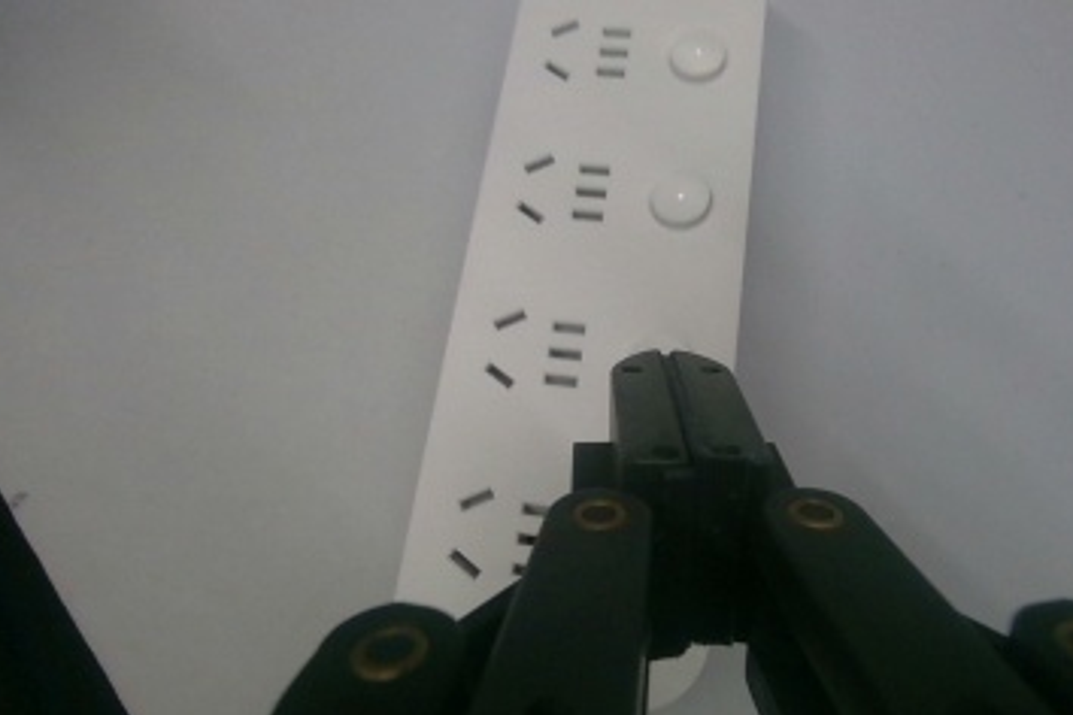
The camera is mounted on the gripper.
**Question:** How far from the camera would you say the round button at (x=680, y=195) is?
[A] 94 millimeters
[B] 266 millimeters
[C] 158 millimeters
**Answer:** [C]

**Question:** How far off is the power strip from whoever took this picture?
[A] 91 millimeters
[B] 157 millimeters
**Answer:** [B]

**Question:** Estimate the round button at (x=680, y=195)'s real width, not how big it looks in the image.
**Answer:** 14 millimeters.

